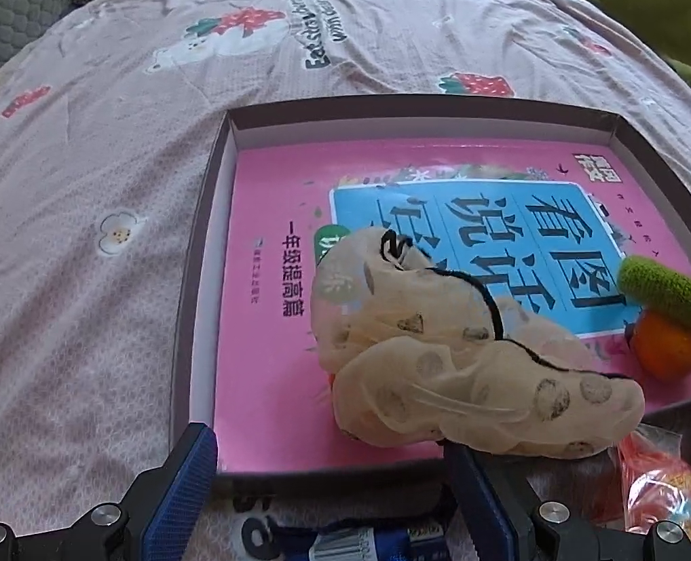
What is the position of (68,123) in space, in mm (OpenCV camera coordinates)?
(-252, -152, 306)

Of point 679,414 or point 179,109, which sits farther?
point 179,109

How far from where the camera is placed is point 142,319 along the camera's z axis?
0.616 feet

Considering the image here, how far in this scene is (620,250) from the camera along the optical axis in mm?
213

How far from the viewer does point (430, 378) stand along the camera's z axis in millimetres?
103

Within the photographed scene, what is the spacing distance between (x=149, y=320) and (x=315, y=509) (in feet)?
0.387

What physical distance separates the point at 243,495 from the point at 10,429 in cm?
12.7

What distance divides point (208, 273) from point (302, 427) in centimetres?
8.3

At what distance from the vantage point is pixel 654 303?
150 mm

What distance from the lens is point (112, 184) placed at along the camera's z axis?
0.246 meters

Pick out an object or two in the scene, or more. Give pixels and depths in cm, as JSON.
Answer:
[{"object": "sheer spotted pouch", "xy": [450, 370], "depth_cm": 10.3}, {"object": "shallow cardboard box", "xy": [198, 289], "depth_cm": 17.4}, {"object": "pink book", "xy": [267, 357], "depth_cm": 17.5}, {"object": "strawberry-print bedsheet", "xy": [22, 276], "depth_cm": 19.7}]

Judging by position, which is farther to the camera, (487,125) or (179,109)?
(179,109)

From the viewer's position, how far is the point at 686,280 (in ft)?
0.451

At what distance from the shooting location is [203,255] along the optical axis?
0.616 ft

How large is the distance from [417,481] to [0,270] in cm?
27.1

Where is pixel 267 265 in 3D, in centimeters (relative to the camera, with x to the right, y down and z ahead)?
(-3.9, -0.8, 20.6)

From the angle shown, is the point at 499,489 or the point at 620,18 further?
the point at 620,18

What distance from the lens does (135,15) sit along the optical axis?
485 mm
